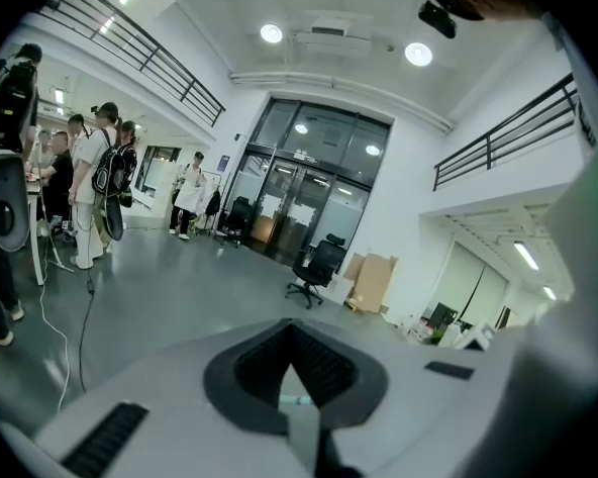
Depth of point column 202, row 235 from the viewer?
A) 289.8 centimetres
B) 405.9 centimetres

A

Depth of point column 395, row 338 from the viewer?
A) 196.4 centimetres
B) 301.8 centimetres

A

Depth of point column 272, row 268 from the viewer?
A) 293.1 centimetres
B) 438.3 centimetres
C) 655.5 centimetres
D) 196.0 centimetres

A

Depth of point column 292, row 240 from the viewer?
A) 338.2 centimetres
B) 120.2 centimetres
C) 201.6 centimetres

A

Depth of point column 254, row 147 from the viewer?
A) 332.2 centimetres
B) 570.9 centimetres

A

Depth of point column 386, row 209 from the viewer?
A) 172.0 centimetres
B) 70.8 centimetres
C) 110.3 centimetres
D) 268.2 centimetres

D

